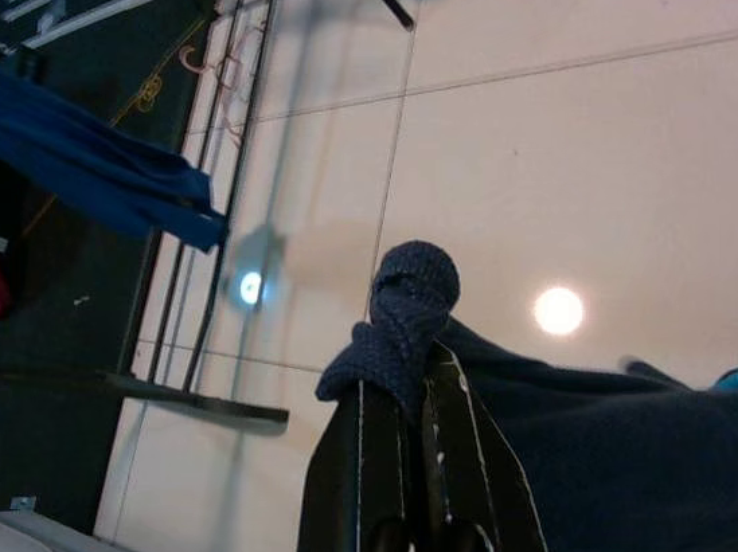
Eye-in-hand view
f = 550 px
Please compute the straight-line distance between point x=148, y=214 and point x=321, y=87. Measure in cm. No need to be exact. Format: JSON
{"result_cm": 51}
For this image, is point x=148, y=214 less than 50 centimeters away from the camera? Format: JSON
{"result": false}
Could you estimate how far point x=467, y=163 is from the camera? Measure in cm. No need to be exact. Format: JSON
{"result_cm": 99}
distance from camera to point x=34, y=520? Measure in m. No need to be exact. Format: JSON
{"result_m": 1.04}
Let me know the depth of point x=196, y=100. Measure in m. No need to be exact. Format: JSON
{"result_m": 1.45}
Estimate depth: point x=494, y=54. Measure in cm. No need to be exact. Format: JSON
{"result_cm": 102}
